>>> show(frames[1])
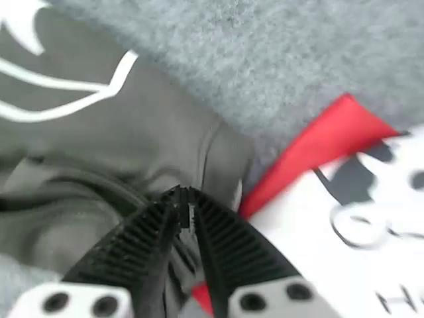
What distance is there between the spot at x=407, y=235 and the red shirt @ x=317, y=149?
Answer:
5.9 cm
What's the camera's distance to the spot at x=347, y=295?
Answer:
15.5 cm
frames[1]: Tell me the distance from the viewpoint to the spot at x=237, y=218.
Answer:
11.1 cm
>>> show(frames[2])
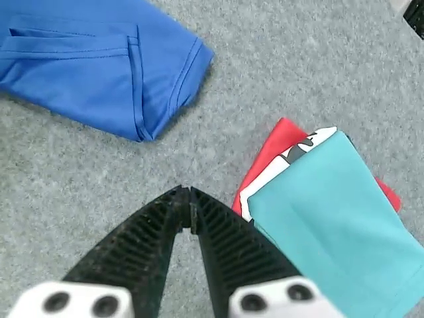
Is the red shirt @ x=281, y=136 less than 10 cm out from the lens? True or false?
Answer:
False
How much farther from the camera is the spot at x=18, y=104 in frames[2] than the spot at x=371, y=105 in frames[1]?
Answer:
11.4 cm
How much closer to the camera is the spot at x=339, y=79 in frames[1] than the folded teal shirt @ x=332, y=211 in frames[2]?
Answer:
11.6 cm
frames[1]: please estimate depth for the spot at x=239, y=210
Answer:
16.9 cm
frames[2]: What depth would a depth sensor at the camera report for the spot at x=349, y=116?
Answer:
35.5 cm
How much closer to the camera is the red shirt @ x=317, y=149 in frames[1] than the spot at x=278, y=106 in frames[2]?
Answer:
18.1 cm
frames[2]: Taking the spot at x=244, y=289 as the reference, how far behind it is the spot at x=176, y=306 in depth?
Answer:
23.4 cm
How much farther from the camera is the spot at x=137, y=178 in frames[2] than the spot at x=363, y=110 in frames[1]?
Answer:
15.4 cm
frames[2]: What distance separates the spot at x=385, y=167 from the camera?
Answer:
37.0 cm
